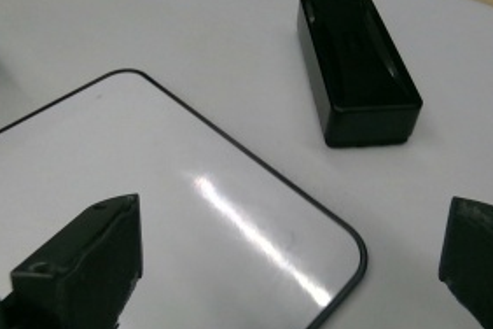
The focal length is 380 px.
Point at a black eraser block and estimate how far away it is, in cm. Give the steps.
Location: (368, 98)
Endpoints: (309, 79), (399, 56)
Apparent size = √((399 - 309)² + (79 - 56)²) = 93 px
Real size ≈ 5.3 cm
Depth = focal length · real size / apparent size = 380 · 5.3 / 93 = 21.7 cm
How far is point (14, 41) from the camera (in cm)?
29.1
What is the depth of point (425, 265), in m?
0.173
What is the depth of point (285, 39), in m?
0.282
